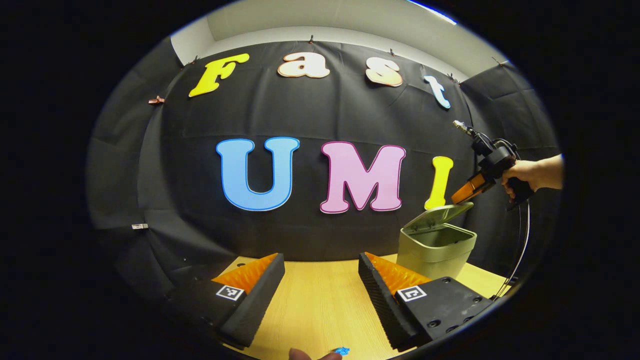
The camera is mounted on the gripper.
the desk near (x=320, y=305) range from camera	37 centimeters
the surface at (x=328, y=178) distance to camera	56 centimeters
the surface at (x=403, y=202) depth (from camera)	61 centimeters
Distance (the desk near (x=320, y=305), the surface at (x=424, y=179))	71 centimeters
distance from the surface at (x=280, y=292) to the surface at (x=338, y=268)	29 centimeters
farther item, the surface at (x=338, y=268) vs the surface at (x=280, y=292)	the surface at (x=338, y=268)
